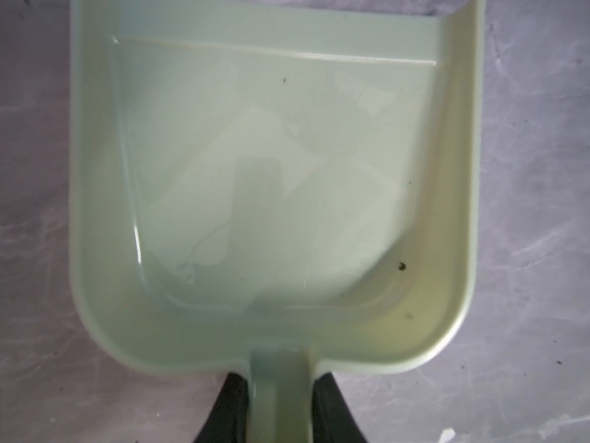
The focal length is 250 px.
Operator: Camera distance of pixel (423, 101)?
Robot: Approx. 9.9 centimetres.
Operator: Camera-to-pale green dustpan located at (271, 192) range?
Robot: Approx. 9.3 centimetres.
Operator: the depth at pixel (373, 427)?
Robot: Approx. 12.4 centimetres.
